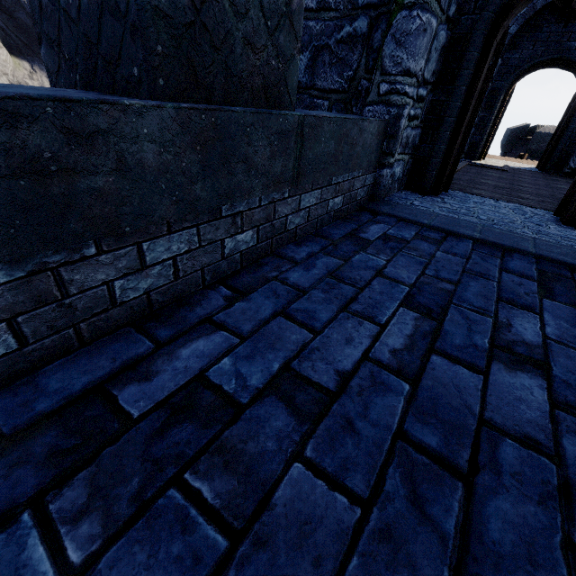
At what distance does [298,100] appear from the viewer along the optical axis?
4.30 m

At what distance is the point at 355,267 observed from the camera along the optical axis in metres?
2.42

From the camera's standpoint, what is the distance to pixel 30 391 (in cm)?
119

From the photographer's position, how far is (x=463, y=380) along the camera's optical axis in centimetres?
148

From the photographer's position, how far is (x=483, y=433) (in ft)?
4.07

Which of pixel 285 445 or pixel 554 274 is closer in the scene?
pixel 285 445

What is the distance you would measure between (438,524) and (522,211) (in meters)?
5.16

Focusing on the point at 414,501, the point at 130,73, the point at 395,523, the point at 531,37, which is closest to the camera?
the point at 395,523

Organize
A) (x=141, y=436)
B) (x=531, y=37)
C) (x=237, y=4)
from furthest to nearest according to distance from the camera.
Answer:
(x=531, y=37) → (x=237, y=4) → (x=141, y=436)

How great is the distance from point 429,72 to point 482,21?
30.3 inches

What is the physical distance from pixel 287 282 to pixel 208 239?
2.13 feet

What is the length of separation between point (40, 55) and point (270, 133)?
9046 cm

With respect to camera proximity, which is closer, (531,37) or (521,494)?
(521,494)

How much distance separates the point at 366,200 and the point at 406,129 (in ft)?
3.44

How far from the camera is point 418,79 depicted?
3533 mm

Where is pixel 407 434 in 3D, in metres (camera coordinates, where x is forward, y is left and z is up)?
(1.21, -0.50, -0.61)

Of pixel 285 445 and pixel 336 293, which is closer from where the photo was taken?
pixel 285 445

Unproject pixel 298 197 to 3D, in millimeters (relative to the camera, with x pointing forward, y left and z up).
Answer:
(2520, -91, 791)

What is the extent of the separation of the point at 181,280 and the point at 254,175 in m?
0.85

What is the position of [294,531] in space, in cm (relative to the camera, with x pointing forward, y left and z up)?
(89, -2, -75)

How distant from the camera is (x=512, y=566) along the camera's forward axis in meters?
0.86

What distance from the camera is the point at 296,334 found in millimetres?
1652

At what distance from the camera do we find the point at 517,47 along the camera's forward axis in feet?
27.6
